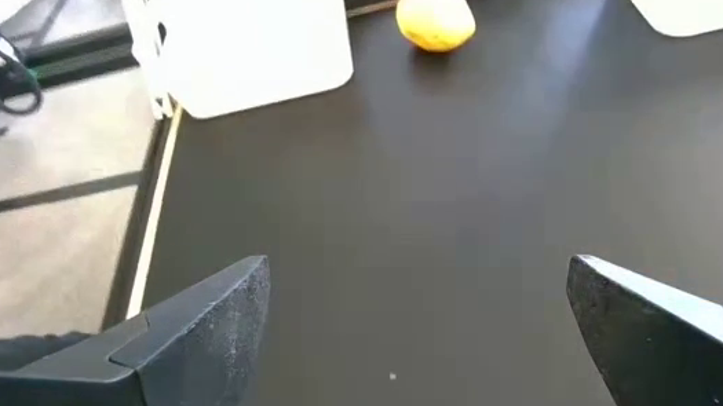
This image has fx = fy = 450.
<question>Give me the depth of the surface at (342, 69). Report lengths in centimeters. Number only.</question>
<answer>46</answer>
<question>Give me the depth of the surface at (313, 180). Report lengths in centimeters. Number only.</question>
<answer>40</answer>
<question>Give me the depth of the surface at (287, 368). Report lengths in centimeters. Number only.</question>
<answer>30</answer>
